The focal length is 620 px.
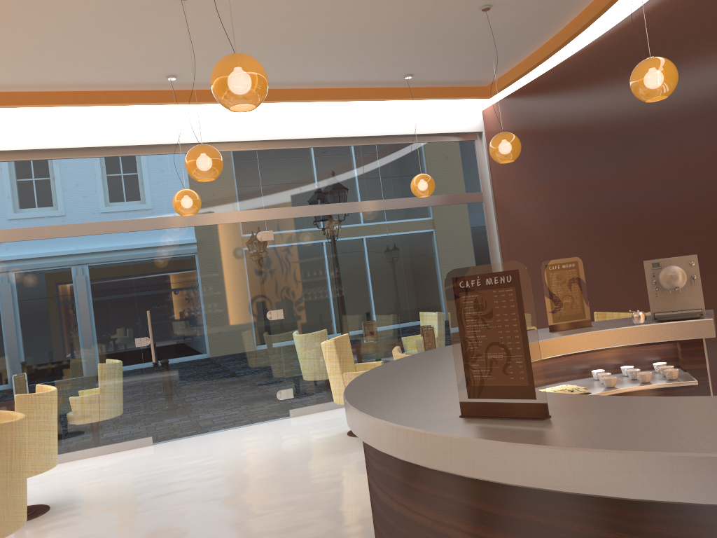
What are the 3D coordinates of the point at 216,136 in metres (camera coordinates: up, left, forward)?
(1.63, 1.75, 7.62)

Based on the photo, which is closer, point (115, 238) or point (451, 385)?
point (451, 385)

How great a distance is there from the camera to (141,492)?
5.34 m

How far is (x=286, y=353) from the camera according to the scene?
7.81 metres

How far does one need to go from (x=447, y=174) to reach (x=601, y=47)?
9.08 feet

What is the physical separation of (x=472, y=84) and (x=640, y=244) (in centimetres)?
326

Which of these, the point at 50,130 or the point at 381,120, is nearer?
the point at 50,130

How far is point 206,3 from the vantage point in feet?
16.9

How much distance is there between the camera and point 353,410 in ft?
6.82

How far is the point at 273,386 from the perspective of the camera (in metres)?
7.72

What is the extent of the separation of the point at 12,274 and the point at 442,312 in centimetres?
530

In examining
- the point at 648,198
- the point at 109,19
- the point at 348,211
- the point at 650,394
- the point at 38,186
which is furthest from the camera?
the point at 348,211

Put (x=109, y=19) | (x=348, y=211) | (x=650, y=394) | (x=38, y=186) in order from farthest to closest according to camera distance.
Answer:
(x=348, y=211), (x=38, y=186), (x=109, y=19), (x=650, y=394)

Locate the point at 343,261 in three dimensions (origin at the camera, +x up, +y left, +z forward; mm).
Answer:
(97, 198, 8153)

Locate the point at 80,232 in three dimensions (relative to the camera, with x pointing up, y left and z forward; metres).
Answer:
(0.42, 3.18, 7.10)

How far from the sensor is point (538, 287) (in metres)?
8.15

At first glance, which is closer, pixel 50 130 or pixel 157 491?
pixel 157 491

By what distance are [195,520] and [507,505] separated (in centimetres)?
353

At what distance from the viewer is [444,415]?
179 centimetres

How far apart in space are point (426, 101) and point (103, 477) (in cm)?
595

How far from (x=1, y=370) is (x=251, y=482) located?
3.42 meters

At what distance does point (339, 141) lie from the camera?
8245mm

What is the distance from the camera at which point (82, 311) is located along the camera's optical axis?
705 cm
